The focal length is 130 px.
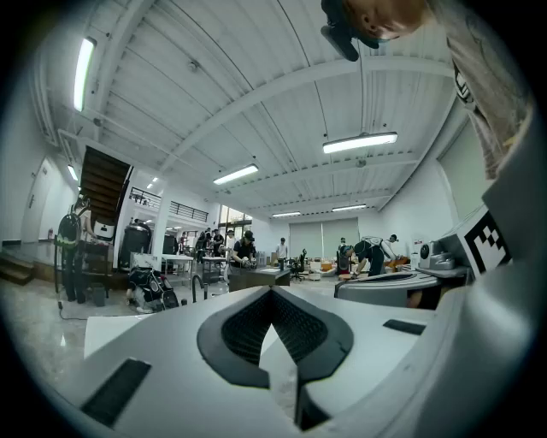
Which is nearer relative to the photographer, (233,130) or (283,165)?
(233,130)

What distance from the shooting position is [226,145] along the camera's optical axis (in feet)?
6.824

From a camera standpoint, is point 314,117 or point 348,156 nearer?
point 314,117

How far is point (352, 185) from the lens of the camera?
3.336 m

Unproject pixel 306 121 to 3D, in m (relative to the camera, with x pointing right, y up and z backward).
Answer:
(0.477, 1.442, -1.598)

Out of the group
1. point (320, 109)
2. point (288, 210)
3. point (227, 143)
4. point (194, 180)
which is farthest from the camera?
point (288, 210)

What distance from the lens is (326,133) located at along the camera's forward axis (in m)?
1.785

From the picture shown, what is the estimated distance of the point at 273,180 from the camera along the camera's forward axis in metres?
3.085

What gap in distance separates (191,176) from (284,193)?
2749 mm

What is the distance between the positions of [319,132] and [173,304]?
3506mm

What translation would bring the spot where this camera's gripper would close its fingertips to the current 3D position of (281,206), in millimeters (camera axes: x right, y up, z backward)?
(280, 520, -4654)

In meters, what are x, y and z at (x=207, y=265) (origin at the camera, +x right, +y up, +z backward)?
(-1.959, -1.371, -3.434)

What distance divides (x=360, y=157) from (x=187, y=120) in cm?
320.1

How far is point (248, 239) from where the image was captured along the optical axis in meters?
2.347

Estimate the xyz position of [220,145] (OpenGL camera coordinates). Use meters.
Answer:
(-0.992, 1.354, -2.095)

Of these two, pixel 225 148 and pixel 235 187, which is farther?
pixel 235 187

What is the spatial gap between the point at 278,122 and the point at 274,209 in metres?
3.308

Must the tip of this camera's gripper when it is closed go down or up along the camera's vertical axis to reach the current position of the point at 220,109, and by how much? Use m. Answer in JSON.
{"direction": "up", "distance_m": 1.579}

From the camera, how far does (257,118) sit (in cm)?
158.3

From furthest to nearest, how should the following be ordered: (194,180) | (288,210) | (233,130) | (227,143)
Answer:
1. (288,210)
2. (194,180)
3. (227,143)
4. (233,130)

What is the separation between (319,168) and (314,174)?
6.34 inches

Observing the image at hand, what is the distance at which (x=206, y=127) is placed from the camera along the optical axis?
1.535 m

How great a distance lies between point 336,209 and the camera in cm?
424.8

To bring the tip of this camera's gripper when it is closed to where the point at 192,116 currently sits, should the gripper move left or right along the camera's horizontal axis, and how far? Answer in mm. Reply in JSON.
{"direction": "left", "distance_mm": 1215}

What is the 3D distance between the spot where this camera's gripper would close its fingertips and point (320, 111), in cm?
211.5

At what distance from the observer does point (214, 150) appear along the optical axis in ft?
7.234

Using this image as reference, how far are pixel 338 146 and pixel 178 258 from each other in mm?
3809
